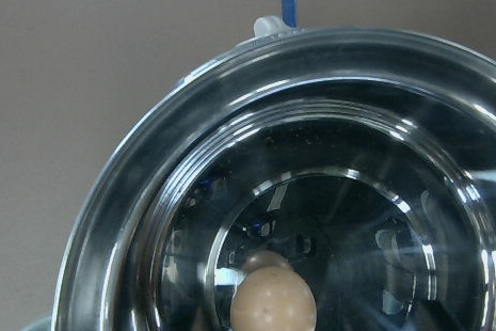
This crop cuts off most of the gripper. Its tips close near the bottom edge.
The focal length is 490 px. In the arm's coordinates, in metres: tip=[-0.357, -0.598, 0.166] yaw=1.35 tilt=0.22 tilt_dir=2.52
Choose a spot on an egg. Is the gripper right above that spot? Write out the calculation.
Egg: pixel (273, 315)
Where the gripper would land: (280, 282)
Error right in the picture ≈ -0.004 m
Error up in the picture ≈ -0.015 m
Picture right, in the arm's axes = (cos(yaw), sin(yaw)) = (cos(1.35), sin(1.35)) = (0.219, 0.976)
Picture up, in the arm's axes = (-sin(yaw), cos(yaw)) = (-0.976, 0.219)
Move = error right × picture right + error up × picture up = -0.004 × (0.219, 0.976) + (-0.015) × (-0.976, 0.219) = (0.014, -0.007) m
New position = tip + move = (-0.357, -0.598) + (0.014, -0.007) = (-0.343, -0.605) m
Length of the move = √(0.014² + (-0.007)²) = 0.016 m
Lined up (within 0.02 m)? 0.016 < 0.02, so yes
